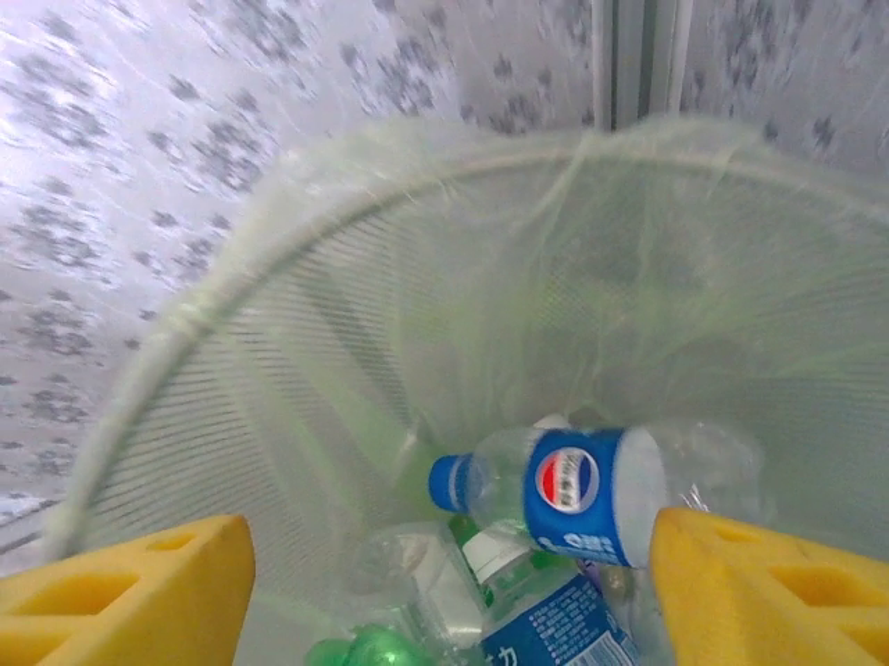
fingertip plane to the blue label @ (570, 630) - 8.8 cm
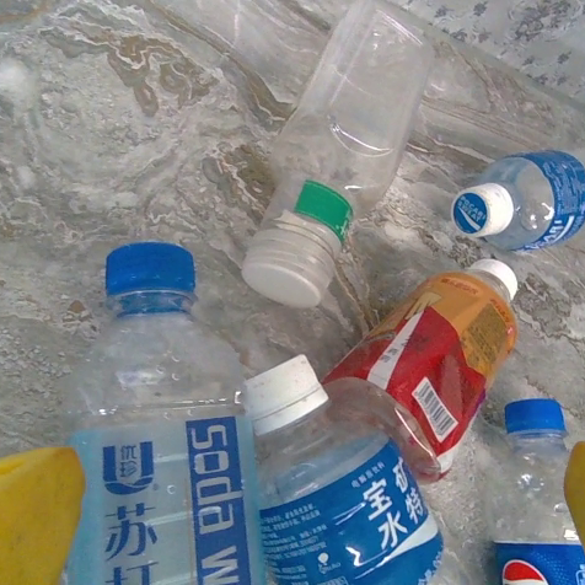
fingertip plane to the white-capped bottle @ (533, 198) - 21.5 cm
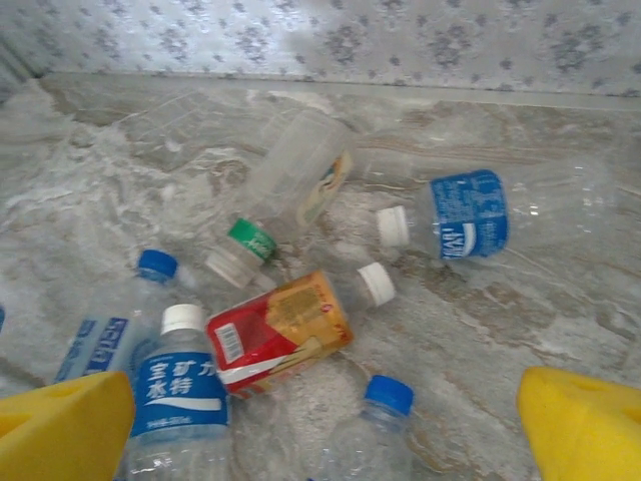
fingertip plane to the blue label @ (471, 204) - 18.5 cm
